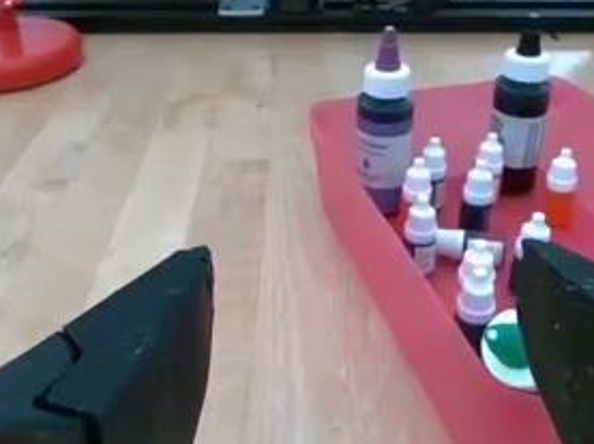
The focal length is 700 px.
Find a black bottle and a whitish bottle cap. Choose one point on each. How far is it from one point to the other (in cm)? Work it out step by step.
Black bottle: pixel (526, 78), depth ≈ 44.1 cm
Whitish bottle cap: pixel (562, 164), depth ≈ 42.7 cm
Offset across the image ≈ 5.7 cm
Depth offset = 44.1 - 42.7 = 1.4 cm
Total distance = √(offset across the image² + depth offset²) = √(5.7² + 1.4²) = 5.9 cm
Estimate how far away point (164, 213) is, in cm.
46.3
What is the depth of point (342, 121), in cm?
45.5
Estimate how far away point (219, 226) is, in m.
0.45
